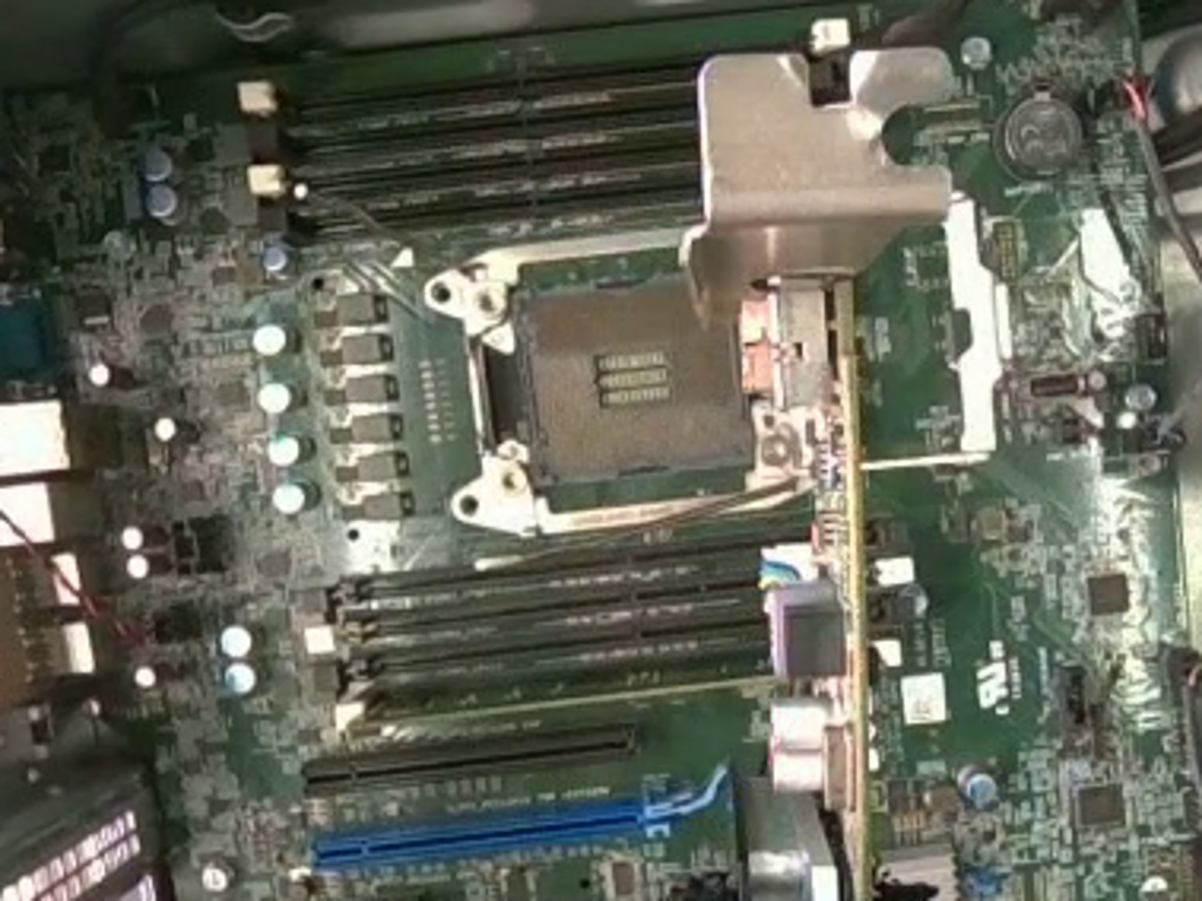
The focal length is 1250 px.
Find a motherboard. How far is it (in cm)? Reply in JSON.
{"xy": [499, 547], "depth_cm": 33.2}
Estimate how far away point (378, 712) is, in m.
0.321
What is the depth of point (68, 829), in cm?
29.1
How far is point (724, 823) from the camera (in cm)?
34.0
